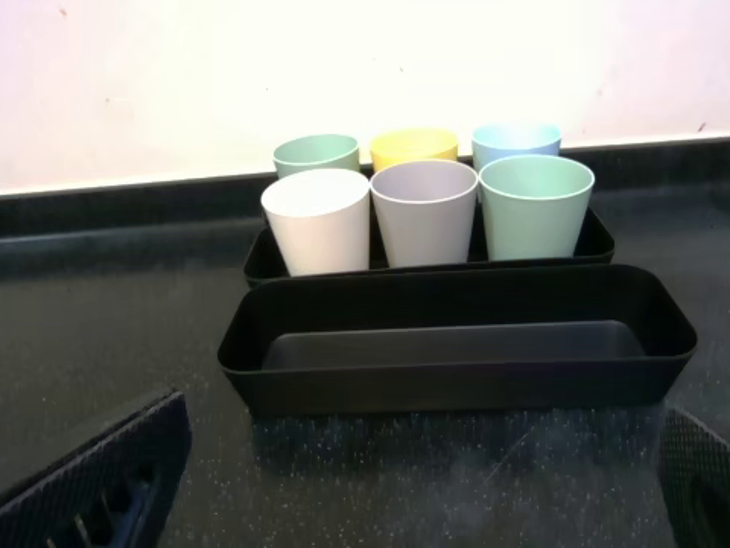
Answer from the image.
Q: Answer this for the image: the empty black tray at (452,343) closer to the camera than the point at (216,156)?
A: yes
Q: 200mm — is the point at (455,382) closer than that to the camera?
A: no
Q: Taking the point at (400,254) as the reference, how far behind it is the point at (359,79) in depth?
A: around 117mm
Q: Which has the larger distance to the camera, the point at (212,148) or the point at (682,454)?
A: the point at (212,148)
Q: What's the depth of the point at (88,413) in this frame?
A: around 319mm
